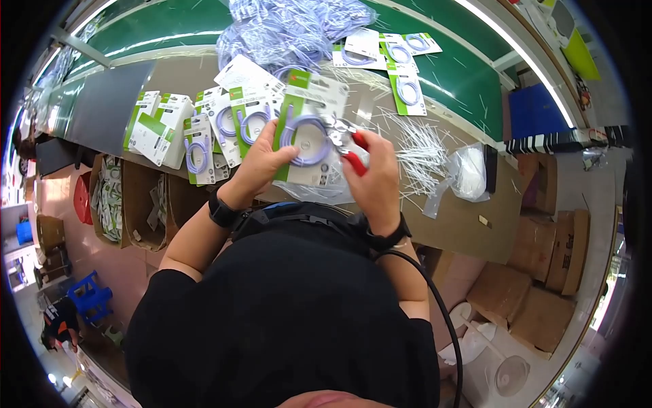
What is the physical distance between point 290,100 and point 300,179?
5.05 inches

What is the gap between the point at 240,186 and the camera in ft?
0.896

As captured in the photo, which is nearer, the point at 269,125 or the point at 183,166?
the point at 269,125

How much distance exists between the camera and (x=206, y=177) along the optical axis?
471 millimetres

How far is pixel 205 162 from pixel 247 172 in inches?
10.33

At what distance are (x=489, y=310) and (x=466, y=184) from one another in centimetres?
148.6

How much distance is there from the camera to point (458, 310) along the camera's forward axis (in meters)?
1.347

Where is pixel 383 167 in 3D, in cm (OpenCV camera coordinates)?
(8.0, -5.2, 25.4)

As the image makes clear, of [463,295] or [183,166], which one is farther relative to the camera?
[463,295]

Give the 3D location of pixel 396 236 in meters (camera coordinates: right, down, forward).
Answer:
(0.113, 0.043, 0.296)

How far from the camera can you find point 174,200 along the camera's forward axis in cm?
76.7

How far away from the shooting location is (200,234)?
0.886 ft

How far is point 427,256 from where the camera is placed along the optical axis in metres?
1.113

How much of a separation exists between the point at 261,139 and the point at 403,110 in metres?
0.440

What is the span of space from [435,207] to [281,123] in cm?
49.5

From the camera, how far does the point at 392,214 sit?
27.8 centimetres

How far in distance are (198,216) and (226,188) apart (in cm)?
6.8

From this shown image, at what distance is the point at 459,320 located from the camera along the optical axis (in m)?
1.338

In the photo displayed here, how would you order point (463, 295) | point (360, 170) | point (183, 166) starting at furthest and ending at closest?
point (463, 295)
point (183, 166)
point (360, 170)

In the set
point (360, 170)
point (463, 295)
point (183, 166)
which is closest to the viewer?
point (360, 170)

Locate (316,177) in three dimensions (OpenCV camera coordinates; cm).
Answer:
(-0.7, -5.0, 33.9)

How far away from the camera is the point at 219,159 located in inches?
18.75
